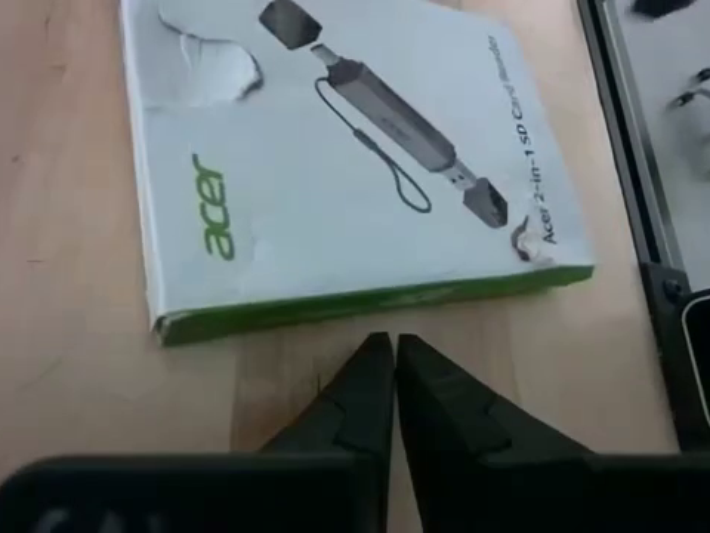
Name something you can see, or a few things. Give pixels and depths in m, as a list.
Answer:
- flat white green-printed packet (346,156): 0.111 m

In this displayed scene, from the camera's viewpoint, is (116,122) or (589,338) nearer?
(116,122)

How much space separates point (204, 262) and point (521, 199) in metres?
0.088

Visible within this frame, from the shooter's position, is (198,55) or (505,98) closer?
(198,55)

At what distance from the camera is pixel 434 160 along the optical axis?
0.123 m

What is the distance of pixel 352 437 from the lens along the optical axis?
0.201ft

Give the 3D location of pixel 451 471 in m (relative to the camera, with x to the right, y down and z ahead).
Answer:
(0.013, 0.028, 0.065)

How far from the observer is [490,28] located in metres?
0.155

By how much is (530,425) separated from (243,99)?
0.275ft

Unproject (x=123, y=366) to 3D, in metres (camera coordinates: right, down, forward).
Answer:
(-0.042, 0.018, 0.085)

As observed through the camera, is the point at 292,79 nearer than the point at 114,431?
No

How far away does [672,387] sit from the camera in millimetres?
152

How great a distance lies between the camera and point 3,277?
0.266 ft

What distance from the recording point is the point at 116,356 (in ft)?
0.279

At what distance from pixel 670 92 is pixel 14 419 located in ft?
9.542

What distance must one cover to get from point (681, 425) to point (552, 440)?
12.0cm

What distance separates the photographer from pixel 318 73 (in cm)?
11.5

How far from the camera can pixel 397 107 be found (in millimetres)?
124
